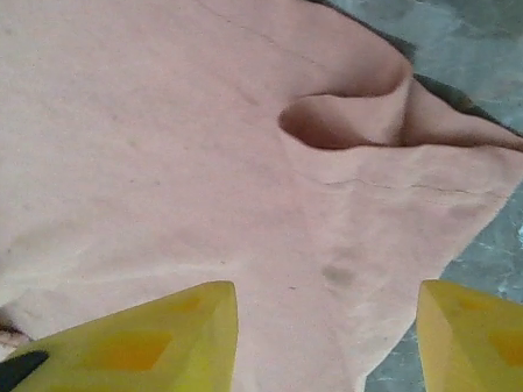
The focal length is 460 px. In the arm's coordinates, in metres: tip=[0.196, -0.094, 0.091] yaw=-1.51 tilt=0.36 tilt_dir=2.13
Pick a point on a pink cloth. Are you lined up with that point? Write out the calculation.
Pink cloth: at (192, 127)
Going straight down, the gripper lands at: (391, 124)
Gap right in the picture ≈ -0.083 m
Gap up in the picture ≈ -0.025 m
Picture right, in the arm's axes = (cos(yaw), sin(yaw)) = (cos(-1.51), sin(-1.51)) = (0.061, -0.998)
Picture up, in the arm's axes = (-sin(yaw), cos(yaw)) = (0.998, 0.061)
Move = gap right * picture right + gap up * picture up = -0.083 * (0.061, -0.998) + (-0.025) * (0.998, 0.061) = (-0.030, 0.081) m
Goal = tip + move = (0.196, -0.094) + (-0.030, 0.081) = (0.166, -0.013) m
Length of the move = sqrt((-0.030)^2 + 0.081^2) = 0.086 m
Lined up (within 0.02 m)? 0.086 >= 0.02, so no
